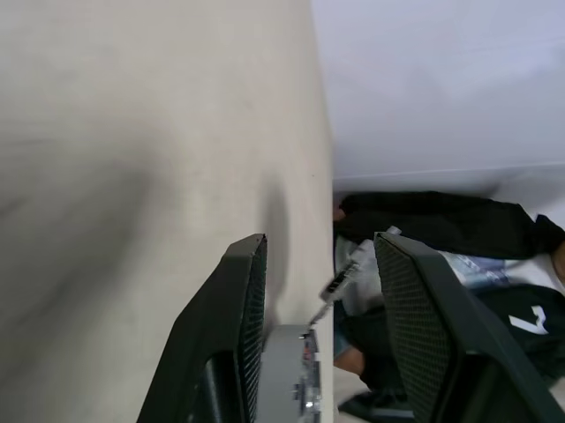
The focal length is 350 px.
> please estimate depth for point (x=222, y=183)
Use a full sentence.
As far as I can tell, point (x=222, y=183) is 7.0 inches from the camera.
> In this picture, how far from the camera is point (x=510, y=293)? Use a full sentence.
Relative to the camera, point (x=510, y=293) sits at a depth of 36.2 inches.
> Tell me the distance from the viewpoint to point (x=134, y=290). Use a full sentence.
Looking through the camera, point (x=134, y=290) is about 4.2 inches away.
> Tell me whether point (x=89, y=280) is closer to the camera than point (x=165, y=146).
Yes.
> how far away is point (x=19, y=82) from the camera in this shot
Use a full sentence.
The camera's distance to point (x=19, y=82) comes out to 3.1 inches.
